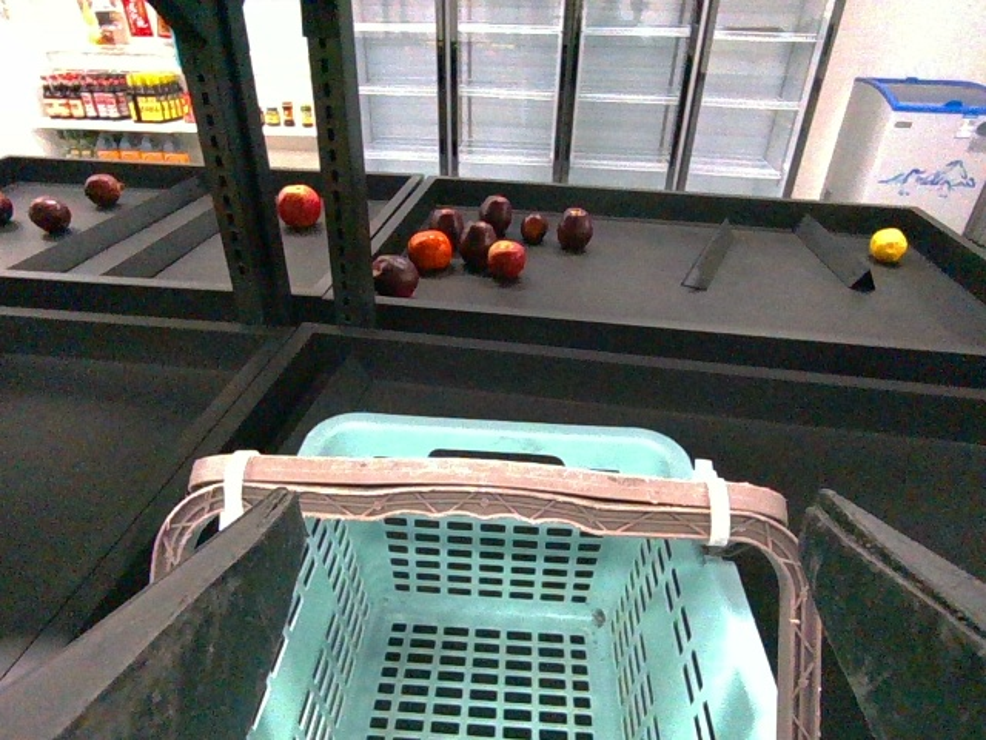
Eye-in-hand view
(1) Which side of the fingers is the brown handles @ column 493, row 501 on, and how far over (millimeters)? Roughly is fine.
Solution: 8 mm left.
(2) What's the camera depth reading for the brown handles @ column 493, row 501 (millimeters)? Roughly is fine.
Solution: Roughly 267 mm.
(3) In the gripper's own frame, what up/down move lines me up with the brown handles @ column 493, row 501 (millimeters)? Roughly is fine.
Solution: 111 mm down.
